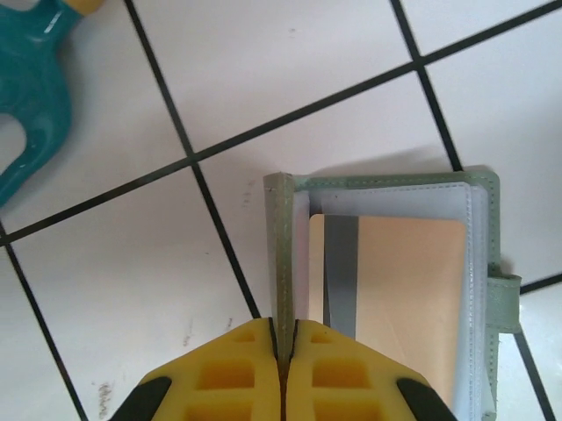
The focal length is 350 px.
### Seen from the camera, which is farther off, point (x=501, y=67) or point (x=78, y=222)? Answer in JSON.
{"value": "point (x=78, y=222)"}

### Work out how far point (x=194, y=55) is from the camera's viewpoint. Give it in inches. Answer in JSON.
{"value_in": 5.7}

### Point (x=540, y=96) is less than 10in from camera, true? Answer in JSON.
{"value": true}

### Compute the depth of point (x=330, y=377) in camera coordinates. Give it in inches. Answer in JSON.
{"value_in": 2.9}

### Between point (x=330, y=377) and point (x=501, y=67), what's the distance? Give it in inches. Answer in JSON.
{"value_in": 5.2}

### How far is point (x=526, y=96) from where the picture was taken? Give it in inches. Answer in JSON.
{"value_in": 5.2}

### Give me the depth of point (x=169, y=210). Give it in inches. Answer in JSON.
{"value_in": 6.0}

